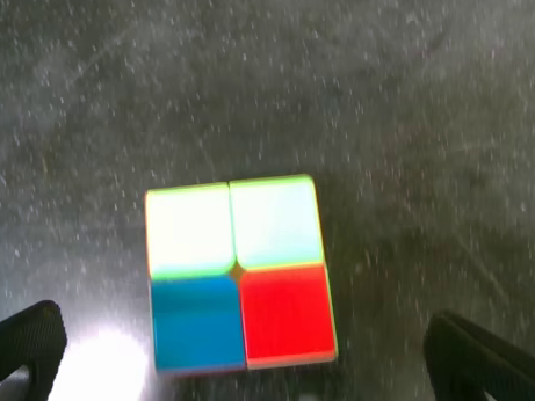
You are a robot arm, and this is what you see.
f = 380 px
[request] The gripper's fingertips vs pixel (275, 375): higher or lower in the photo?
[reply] Higher.
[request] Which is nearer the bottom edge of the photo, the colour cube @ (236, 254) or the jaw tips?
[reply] The jaw tips.
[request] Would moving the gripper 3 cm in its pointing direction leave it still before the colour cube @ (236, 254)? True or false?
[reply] False.
